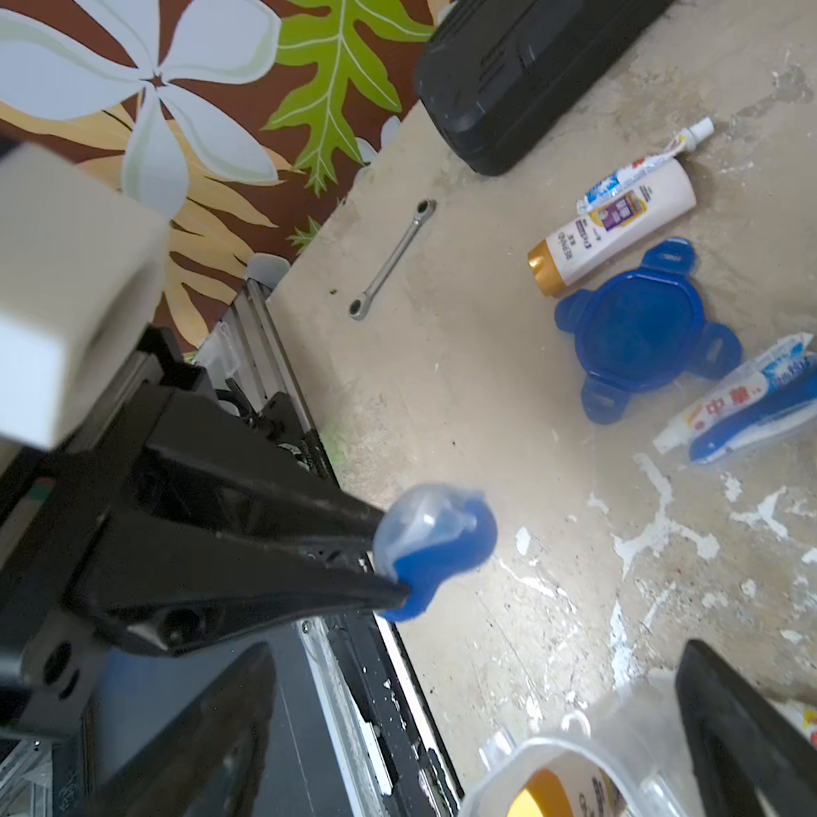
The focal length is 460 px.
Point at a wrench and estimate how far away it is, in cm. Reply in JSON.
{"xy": [427, 205], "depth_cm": 46.9}
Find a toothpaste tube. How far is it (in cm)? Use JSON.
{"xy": [618, 182], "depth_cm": 34.2}
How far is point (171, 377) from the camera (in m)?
0.15
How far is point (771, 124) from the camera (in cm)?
31.1
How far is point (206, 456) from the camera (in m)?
0.13
